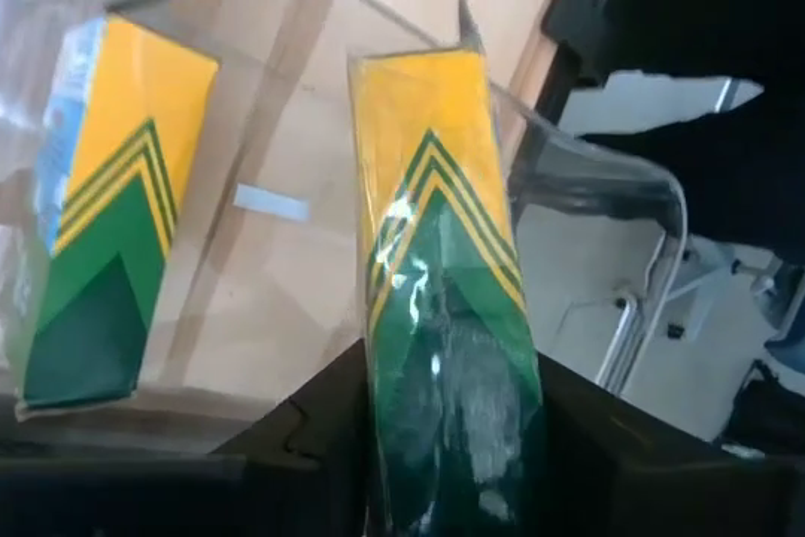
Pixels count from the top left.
how far from the yellow-and-green crayon box at (439,328) are the gripper tips right now
(Unit: mm) Answer: Around 37 millimetres.
